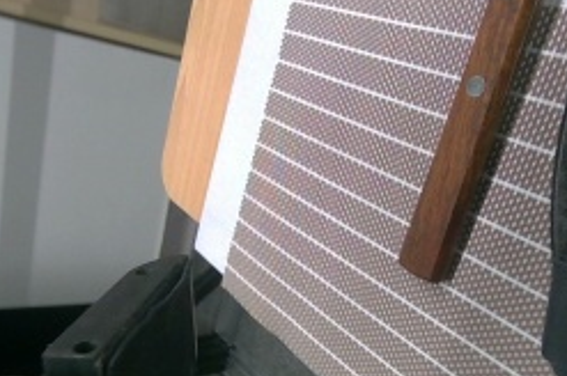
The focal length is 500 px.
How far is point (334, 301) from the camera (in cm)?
20.6
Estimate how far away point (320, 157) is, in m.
0.208
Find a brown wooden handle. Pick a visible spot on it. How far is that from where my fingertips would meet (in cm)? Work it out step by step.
Where the fingertips would meet: pixel (362, 290), depth: about 11.4 cm
Brown wooden handle: pixel (435, 230), depth: about 16.0 cm
Ahead = object depth - fingertip depth = 16.0 - 11.4 = 4.6 cm
Right of the fingertips: about 2.7 cm
Down from the fingertips: about -1.6 cm
Distance = sqrt(ahead^2 + right^2 + down^2) = sqrt(4.6^2 + 2.7^2 + (-1.6)^2) = 5.6 cm
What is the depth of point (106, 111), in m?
1.169
